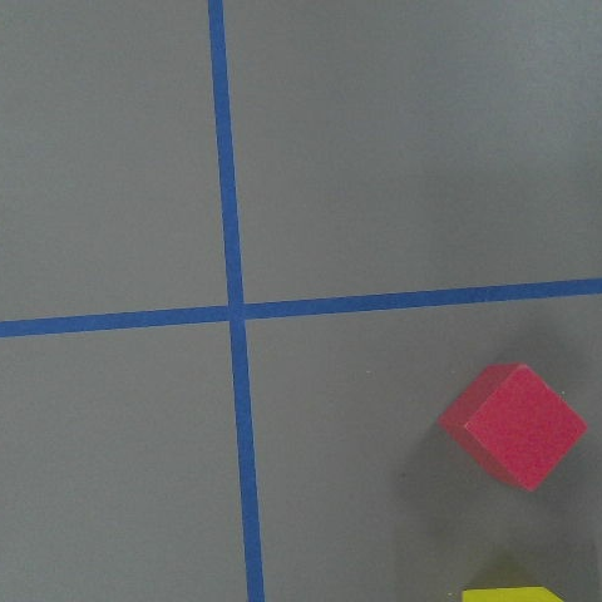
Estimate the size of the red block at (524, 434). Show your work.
Actual span: about 6.4 cm
Edges: (471, 383), (555, 464)
Span in pixels = sqrt((555 - 471)^2 + (464 - 383)^2) = 117 px
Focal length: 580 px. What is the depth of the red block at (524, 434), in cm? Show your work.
Distance from the camera = focal length * actual span / span in pixels = 580 * 6.4 / 117 = 31.7 cm
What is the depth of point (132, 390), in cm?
36.5
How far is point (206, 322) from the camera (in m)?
0.370
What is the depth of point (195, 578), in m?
0.353
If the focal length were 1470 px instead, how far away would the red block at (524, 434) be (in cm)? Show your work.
Distance from the camera = focal length * actual span / span in pixels = 1470 * 6.4 / 117 = 80.4 cm
